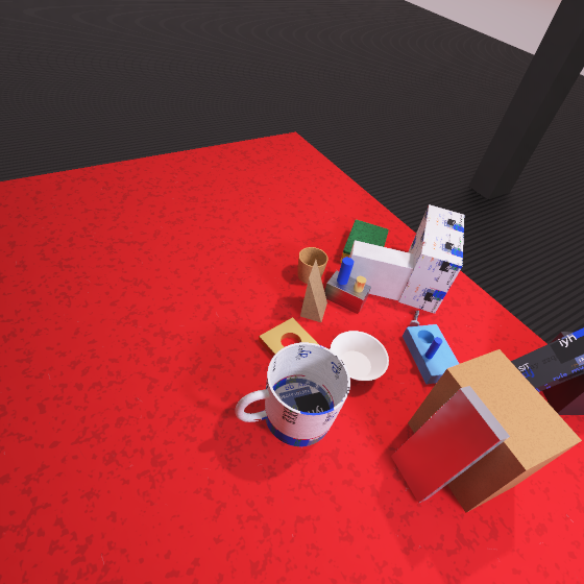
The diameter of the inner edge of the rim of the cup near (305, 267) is 4.5cm.
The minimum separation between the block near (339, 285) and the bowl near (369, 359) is 6.0cm.
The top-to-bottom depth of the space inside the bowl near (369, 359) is 2.3cm.
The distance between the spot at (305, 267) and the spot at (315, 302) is 7.9cm.
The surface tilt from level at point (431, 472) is 76 deg.
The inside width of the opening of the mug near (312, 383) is 8.9cm.
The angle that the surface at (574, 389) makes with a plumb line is 0 deg.
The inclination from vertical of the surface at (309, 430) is 3 deg.
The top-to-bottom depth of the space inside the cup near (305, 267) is 3.9cm.
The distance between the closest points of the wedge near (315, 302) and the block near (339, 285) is 0.7cm.
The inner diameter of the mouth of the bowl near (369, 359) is 7.7cm.
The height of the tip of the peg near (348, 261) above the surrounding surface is 4.2cm.
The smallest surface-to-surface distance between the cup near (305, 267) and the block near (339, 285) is 1.8cm.
